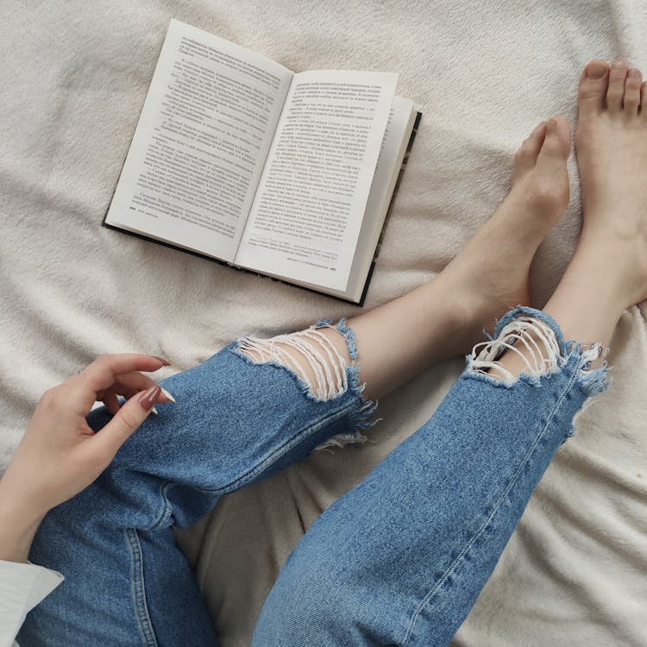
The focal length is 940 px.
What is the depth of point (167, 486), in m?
0.829
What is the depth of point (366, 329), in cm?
90.8
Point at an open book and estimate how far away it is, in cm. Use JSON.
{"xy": [264, 162], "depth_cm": 93.0}
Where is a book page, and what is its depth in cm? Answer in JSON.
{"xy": [199, 142], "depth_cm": 90.9}
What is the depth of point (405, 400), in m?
0.934
